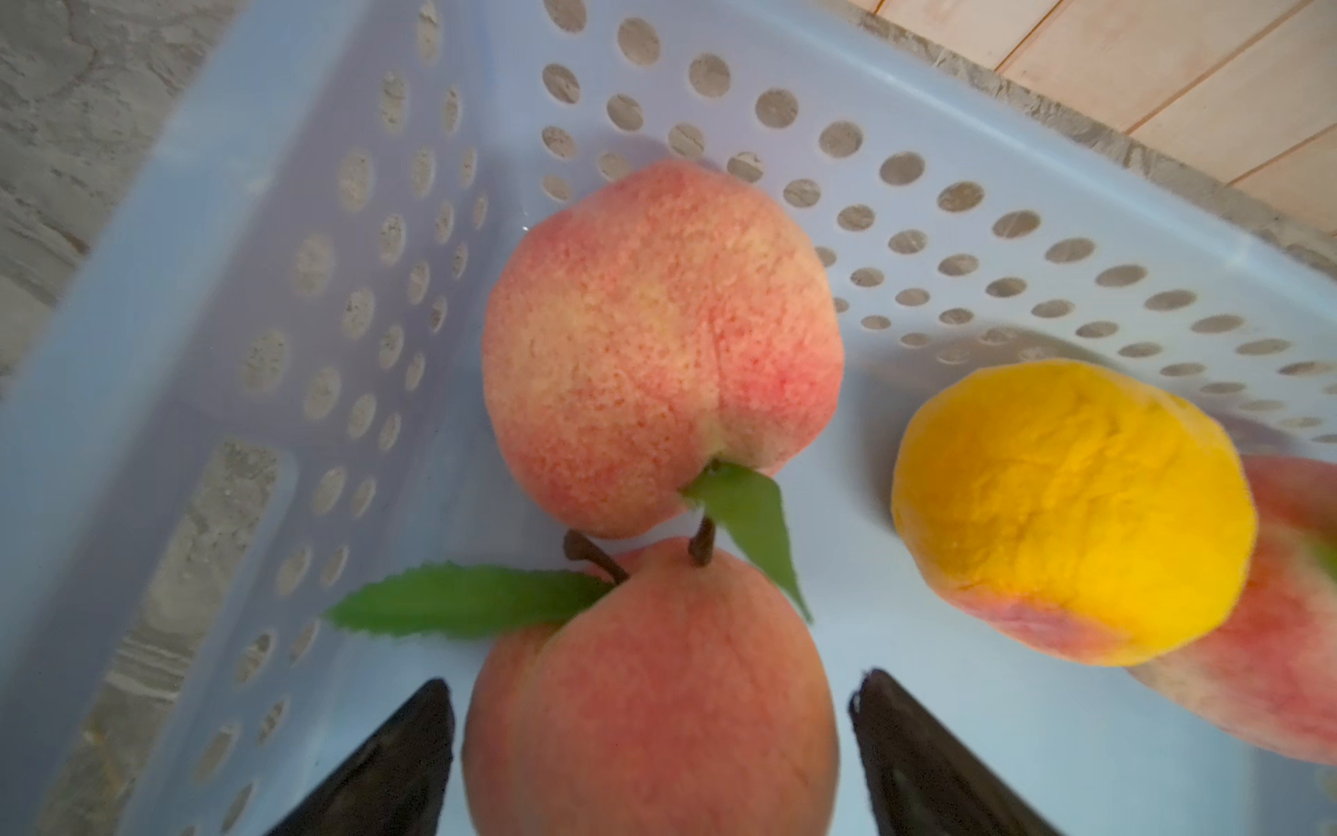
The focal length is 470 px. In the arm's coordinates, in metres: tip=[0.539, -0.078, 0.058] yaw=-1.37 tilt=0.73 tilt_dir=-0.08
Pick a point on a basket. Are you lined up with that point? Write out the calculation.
Basket: at (378, 134)
Spot straight below the gripper: (657, 692)
Gap right in the picture ≈ -0.053 m
Gap up in the picture ≈ 0.089 m
Picture right, in the arm's axes = (cos(yaw), sin(yaw)) = (cos(-1.37), sin(-1.37)) = (0.199, -0.980)
Picture up, in the arm's axes = (-sin(yaw), cos(yaw)) = (0.980, 0.199)
Move = gap right · picture right + gap up · picture up = -0.053 · (0.199, -0.980) + 0.089 · (0.980, 0.199) = (0.077, 0.070) m
Target = tip + move = (0.539, -0.078) + (0.077, 0.070) = (0.616, -0.008) m
Distance to move = √(0.077² + 0.070²) = 0.104 m
Lined up (within 0.02 m)? 0.104 ≥ 0.02, so no
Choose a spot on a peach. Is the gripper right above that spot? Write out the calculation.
Peach: at (666, 355)
Spot straight below the gripper: (657, 692)
Gap right in the picture ≈ -0.006 m
Gap up in the picture ≈ 0.055 m
Picture right, in the arm's axes = (cos(yaw), sin(yaw)) = (cos(-1.37), sin(-1.37)) = (0.199, -0.980)
Picture up, in the arm's axes = (-sin(yaw), cos(yaw)) = (0.980, 0.199)
Move = gap right · picture right + gap up · picture up = -0.006 · (0.199, -0.980) + 0.055 · (0.980, 0.199) = (0.053, 0.017) m
Target = tip + move = (0.539, -0.078) + (0.053, 0.017) = (0.592, -0.061) m
Distance to move = √(0.053² + 0.017²) = 0.056 m
Lined up (within 0.02 m)? 0.056 ≥ 0.02, so no
